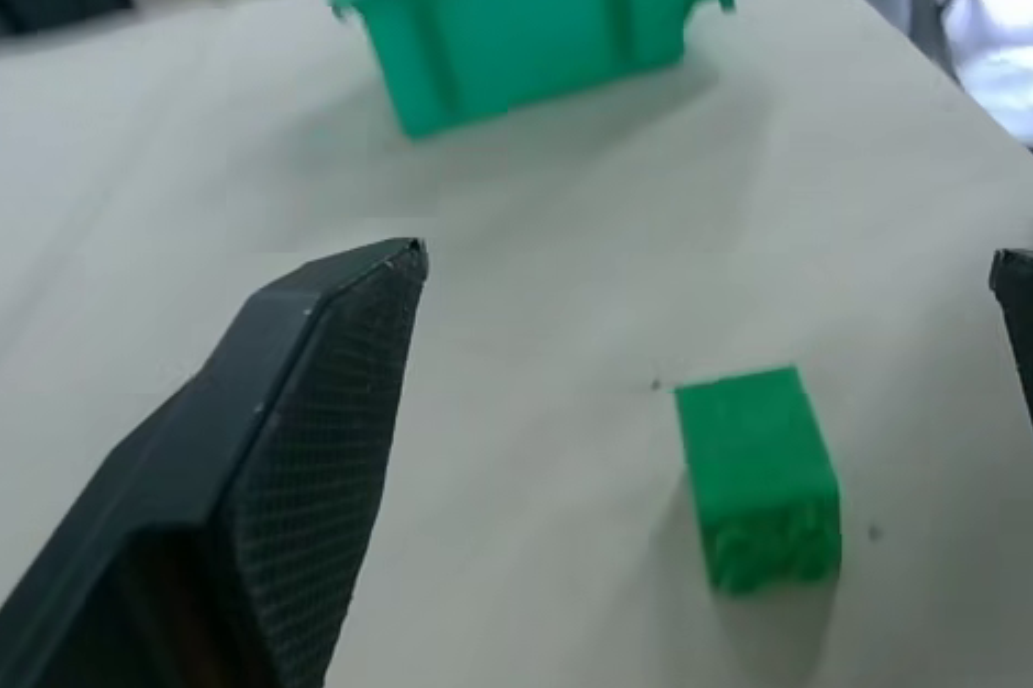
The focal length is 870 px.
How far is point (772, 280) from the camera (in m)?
0.311
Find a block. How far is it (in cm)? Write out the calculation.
Location: (759, 478)
Edges: (745, 374), (780, 584)
Apparent size = sqrt((780 - 745)^2 + (584 - 374)^2) = 213 px
Real size: about 5.1 cm
Depth = focal length * real size / apparent size = 870 * 5.1 / 213 = 20.8 cm
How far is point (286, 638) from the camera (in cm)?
6.4
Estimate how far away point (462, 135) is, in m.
0.454
